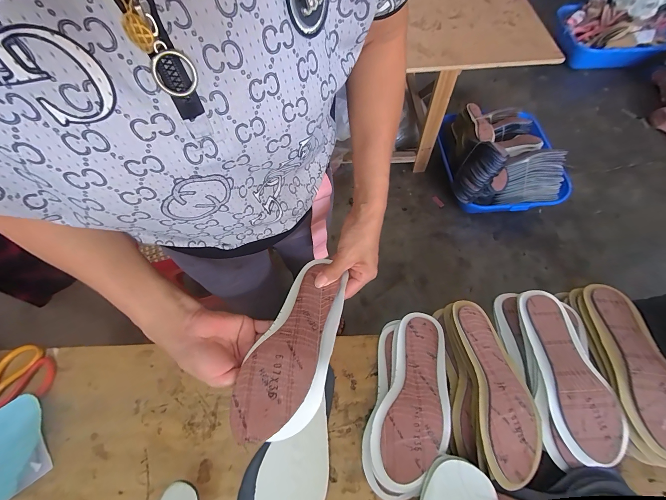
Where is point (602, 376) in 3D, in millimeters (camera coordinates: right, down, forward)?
(388, 182, 405)

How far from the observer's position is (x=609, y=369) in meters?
0.409

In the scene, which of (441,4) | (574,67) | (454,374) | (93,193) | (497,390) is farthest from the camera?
(574,67)

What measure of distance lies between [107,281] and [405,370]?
1.329ft

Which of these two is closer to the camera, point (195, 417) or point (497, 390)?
point (497, 390)

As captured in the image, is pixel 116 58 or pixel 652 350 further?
pixel 652 350

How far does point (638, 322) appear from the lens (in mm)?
446

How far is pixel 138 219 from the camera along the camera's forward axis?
204 millimetres

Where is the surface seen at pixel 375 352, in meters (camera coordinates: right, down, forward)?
(0.074, 0.177, 0.486)

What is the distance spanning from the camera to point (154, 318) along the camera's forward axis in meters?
0.301

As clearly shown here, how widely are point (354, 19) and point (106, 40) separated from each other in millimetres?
141

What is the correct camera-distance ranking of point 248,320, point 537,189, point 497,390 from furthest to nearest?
point 537,189
point 497,390
point 248,320

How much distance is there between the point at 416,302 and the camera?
4.175 ft

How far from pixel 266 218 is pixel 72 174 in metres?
0.147

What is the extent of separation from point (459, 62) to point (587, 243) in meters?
1.226

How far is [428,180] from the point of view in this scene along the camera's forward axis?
1.559 metres

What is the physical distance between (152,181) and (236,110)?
0.069 meters

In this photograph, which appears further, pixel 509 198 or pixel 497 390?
pixel 509 198

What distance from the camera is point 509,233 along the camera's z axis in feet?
4.817

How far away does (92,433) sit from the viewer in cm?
46.1

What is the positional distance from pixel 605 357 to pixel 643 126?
242.4 centimetres

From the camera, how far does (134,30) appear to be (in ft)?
0.406

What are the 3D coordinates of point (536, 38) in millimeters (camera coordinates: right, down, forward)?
(616, -641, 851)
